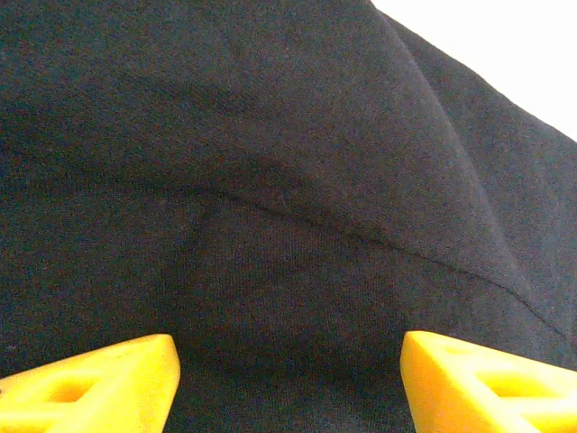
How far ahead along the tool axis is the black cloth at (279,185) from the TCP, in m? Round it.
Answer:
0.02 metres
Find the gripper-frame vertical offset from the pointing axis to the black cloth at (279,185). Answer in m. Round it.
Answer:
up: 0.04 metres
